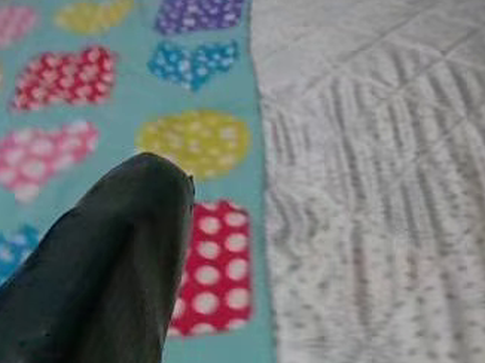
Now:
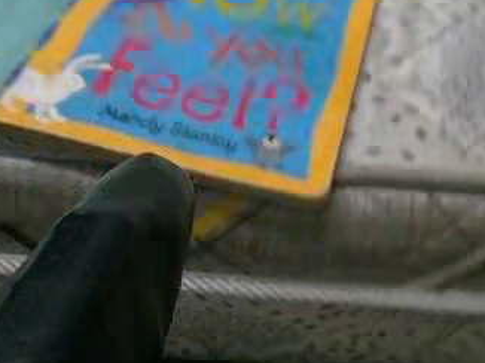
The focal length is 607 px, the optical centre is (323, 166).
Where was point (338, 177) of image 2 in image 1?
out of view
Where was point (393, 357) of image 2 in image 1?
out of view
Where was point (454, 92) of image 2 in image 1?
out of view
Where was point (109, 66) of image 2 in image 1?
out of view
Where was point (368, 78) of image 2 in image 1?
out of view
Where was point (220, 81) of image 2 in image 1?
out of view
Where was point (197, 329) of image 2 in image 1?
out of view
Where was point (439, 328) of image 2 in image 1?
out of view
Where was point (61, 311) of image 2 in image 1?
on the gripper
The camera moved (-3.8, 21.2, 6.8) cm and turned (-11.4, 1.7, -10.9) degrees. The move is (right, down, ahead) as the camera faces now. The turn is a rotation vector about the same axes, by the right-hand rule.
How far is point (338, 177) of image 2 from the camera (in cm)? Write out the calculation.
In image 1: out of view, so can't triangulate
Estimated depth ~ 30.9 cm
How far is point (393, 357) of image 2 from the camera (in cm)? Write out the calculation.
In image 1: out of view, so can't triangulate
Estimated depth ~ 39.5 cm
